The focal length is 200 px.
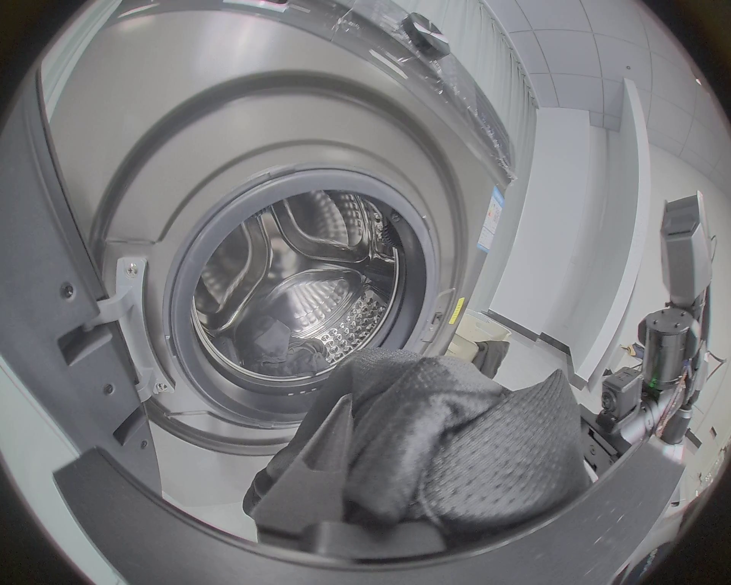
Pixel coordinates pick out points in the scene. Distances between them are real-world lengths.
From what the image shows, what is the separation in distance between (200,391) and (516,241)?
105.49 inches

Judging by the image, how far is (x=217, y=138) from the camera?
3.55 inches

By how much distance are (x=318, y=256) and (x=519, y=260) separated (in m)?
2.38

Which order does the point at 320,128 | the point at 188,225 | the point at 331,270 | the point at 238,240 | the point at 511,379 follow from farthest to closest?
the point at 511,379 > the point at 331,270 > the point at 238,240 > the point at 320,128 > the point at 188,225

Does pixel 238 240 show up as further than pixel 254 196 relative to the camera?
Yes

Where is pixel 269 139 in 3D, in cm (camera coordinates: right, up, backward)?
(-6.8, 10.9, -11.1)

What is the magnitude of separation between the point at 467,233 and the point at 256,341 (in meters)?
0.43

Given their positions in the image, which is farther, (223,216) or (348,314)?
(348,314)

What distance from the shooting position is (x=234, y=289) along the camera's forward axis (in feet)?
1.28

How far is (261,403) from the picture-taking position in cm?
22.2

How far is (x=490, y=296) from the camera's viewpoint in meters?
2.12

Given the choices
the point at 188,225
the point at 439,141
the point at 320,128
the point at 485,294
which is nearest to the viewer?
the point at 188,225

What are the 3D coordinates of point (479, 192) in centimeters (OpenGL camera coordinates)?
(16.9, 14.8, -24.9)

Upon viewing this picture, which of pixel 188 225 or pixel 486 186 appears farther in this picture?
pixel 486 186

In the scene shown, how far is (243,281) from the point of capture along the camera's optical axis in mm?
389

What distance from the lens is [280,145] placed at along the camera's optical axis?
4.60 inches

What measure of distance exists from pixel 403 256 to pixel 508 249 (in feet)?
7.59

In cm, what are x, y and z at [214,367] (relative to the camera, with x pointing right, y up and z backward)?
(-18.2, -9.1, -19.3)

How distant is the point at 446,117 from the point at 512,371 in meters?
1.50

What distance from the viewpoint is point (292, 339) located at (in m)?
0.43

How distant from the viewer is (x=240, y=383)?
0.22m

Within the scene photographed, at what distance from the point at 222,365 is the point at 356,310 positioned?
1.296 feet

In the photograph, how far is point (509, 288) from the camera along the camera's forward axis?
201.2cm
